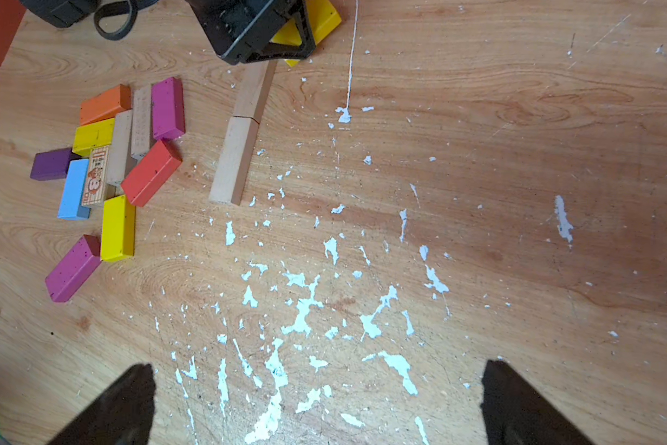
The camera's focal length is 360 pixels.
**Question:** From the camera, how far is the magenta block at pixel (x=79, y=263)?
(A) 52.4cm (B) 36.2cm
**Answer:** (B)

**Question:** How far must the fingertips go to be at the orange block at pixel (x=108, y=103)?
(A) 11.2cm (B) 81.9cm (C) 42.2cm (D) 21.7cm
**Answer:** (C)

**Question:** Looking at the image, how far left or right of the fingertips is the blue block at pixel (x=72, y=211)?
(A) right 26.7cm (B) left 26.7cm
**Answer:** (B)

